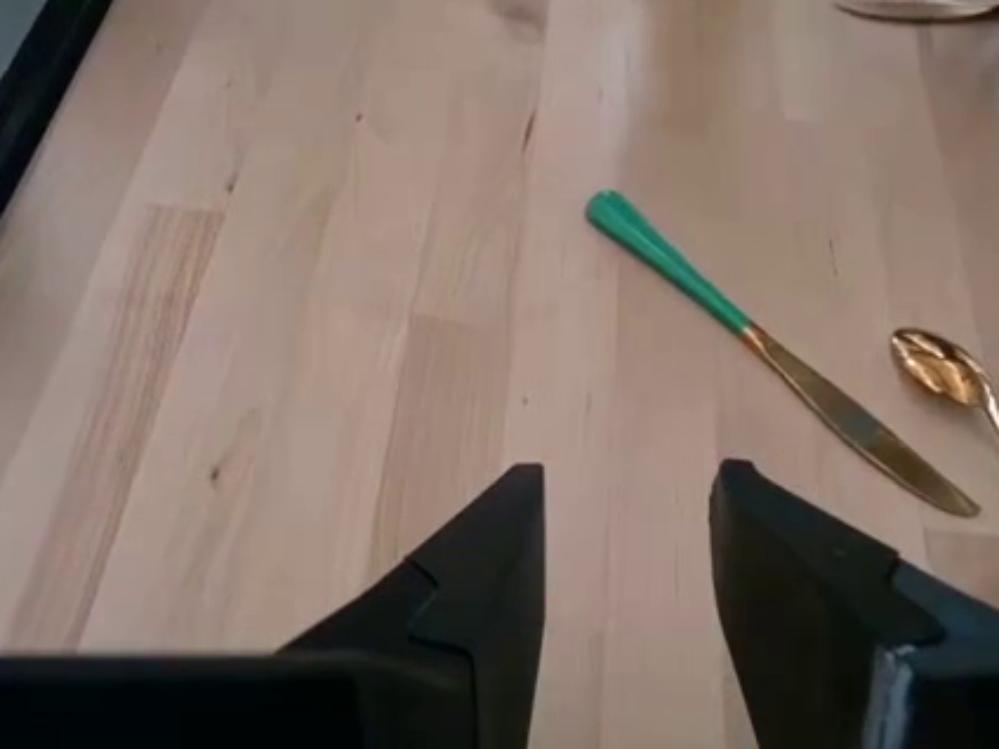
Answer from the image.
Operator: Suppose someone exchanges the positions of the spoon at x=931, y=359 and the green handle at x=613, y=215; where would the spoon at x=931, y=359 sit relative to the green handle at x=613, y=215 in the photo, right or left?
a) right b) left
Robot: b
Operator: Putting the green handle at x=613, y=215 and the spoon at x=931, y=359 in a lunchbox without changing their sideways order in the image, on which side does the green handle at x=613, y=215 end up: right or left?
a) right b) left
Robot: b
